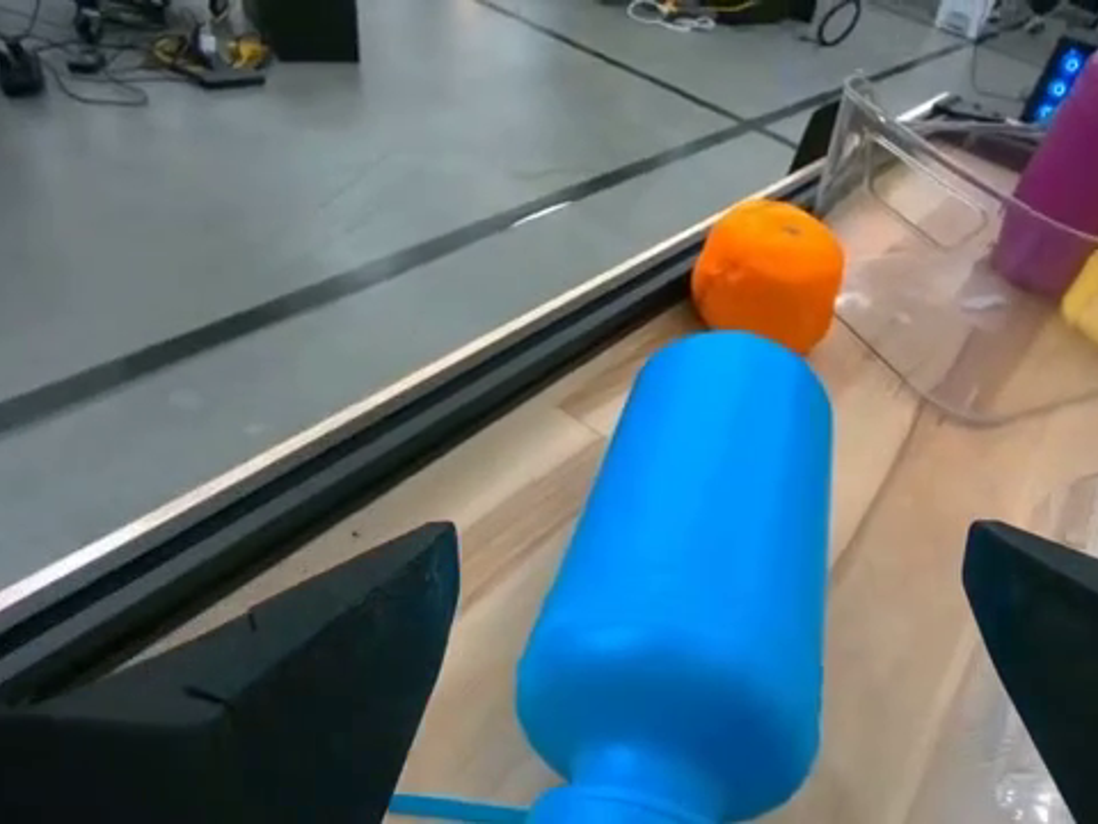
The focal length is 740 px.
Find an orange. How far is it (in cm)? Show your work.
Position in the image: (767, 262)
Opposite edges: (702, 250), (837, 292)
Size in the image = sqrt((837 - 702)^2 + (292 - 250)^2) = 141 px
True size ≈ 6.8 cm
Distance from the camera = focal length * true size / size in the image = 740 * 6.8 / 141 = 35.7 cm
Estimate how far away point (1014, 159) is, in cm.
66.2
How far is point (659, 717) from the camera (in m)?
0.151
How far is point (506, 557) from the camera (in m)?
0.241
